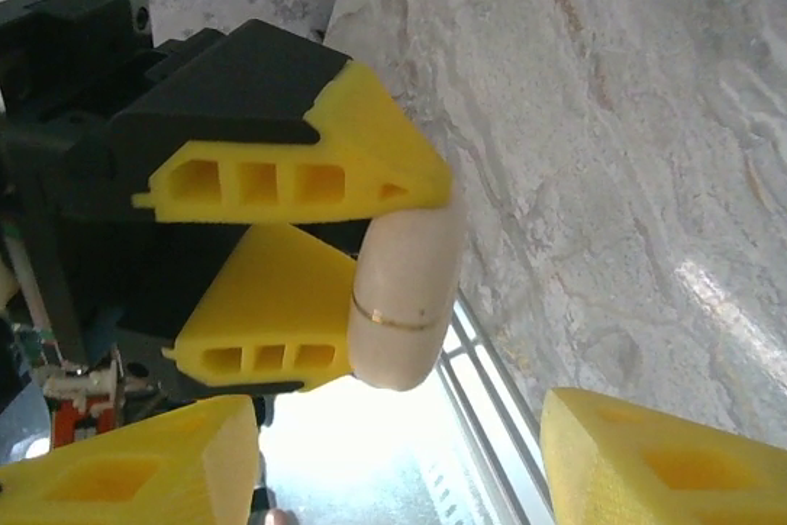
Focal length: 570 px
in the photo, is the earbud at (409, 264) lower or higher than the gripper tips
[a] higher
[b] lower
[a] higher
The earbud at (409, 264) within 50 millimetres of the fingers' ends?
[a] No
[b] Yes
[b] Yes
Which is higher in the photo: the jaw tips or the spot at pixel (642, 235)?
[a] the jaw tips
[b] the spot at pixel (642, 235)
[b] the spot at pixel (642, 235)
